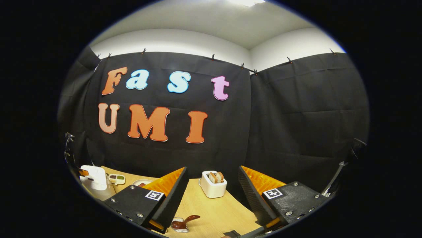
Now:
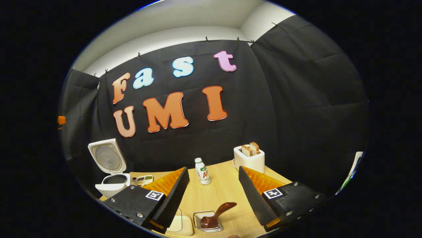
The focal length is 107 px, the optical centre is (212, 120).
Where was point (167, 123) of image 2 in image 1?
[148, 133]
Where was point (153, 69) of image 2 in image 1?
[150, 74]
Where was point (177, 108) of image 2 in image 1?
[161, 123]
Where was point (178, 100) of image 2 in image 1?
[164, 115]
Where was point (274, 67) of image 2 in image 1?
[263, 106]
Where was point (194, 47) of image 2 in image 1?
[197, 63]
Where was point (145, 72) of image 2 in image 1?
[142, 74]
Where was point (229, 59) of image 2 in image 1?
[225, 86]
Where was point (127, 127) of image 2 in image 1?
[108, 123]
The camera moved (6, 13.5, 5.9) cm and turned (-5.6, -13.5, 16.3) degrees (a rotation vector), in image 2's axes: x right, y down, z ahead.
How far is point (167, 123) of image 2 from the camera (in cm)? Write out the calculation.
Match in image 1: (148, 133)
Lens distortion: too large to triangulate
Estimated depth ≈ 78.6 cm
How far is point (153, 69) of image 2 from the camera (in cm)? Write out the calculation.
Match in image 1: (150, 74)
Lens distortion: too large to triangulate
Estimated depth ≈ 74.9 cm
